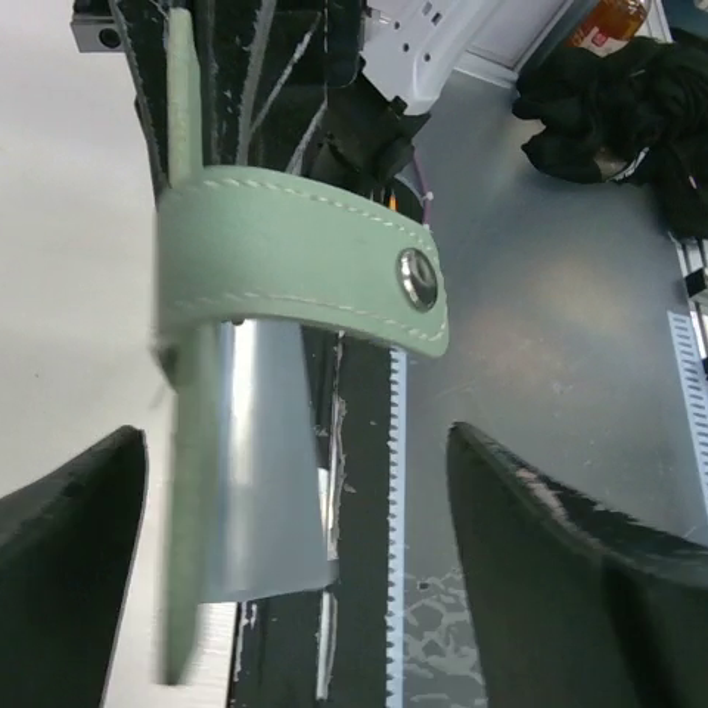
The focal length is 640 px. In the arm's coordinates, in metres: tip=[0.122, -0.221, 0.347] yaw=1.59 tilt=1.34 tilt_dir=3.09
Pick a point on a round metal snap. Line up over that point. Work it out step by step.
Round metal snap: at (415, 272)
Going straight down, the gripper lands at: (294, 435)
Gap right in the picture ≈ 0.000 m
Gap up in the picture ≈ 0.004 m
Picture right, in the arm's axes = (cos(yaw), sin(yaw)) = (cos(1.59), sin(1.59)) = (-0.019, 1.000)
Picture up, in the arm's axes = (-sin(yaw), cos(yaw)) = (-1.000, -0.019)
Move = gap right · picture right + gap up · picture up = 0.000 · (-0.019, 1.000) + 0.004 · (-1.000, -0.019) = (-0.004, 0.000) m
Target = tip + move = (0.122, -0.221) + (-0.004, 0.000) = (0.118, -0.221) m
Distance to move = √((-0.004)² + 0.000²) = 0.004 m
Lined up before moving (within 0.02 m)? 0.004 < 0.02, so yes
